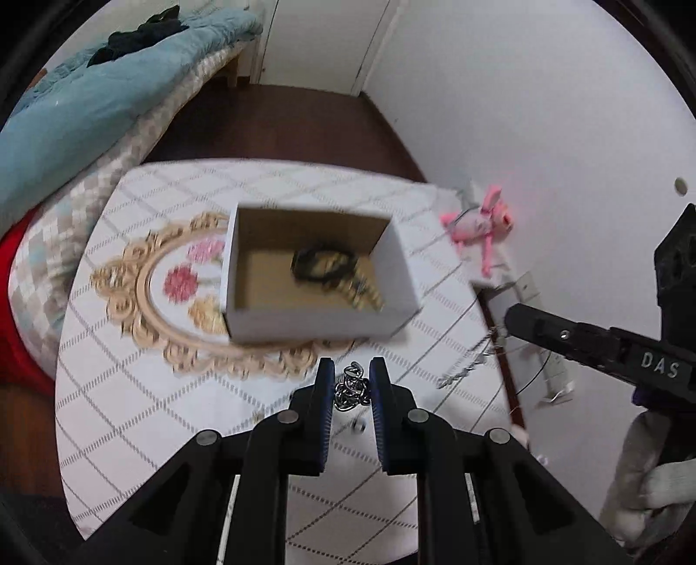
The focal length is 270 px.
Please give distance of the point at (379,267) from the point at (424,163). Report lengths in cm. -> 113.5 cm.
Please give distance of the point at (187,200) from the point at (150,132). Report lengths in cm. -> 31.8 cm.
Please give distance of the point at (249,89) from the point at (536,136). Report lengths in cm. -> 189.2 cm.
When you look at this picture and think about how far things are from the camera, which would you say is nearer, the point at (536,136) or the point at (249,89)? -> The point at (536,136).
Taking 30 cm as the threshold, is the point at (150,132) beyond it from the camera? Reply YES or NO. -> YES.
